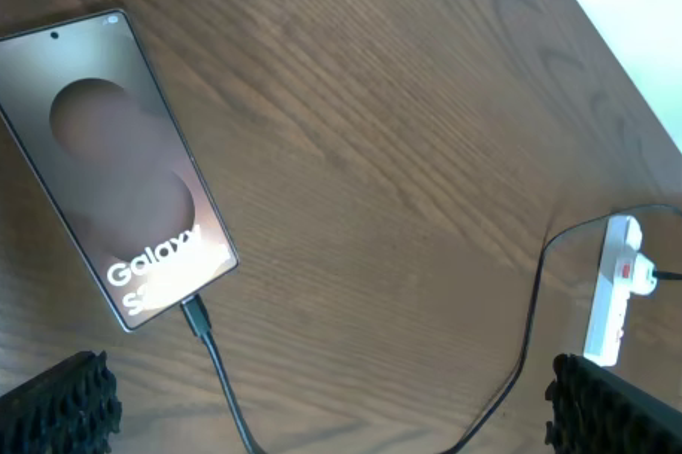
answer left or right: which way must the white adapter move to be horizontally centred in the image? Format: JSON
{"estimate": "left"}

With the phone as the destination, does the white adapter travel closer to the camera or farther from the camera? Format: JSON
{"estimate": "closer"}

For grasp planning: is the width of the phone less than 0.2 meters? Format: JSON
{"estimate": true}

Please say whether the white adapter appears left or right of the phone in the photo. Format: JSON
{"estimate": "right"}

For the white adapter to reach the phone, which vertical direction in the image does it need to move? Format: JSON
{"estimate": "up"}

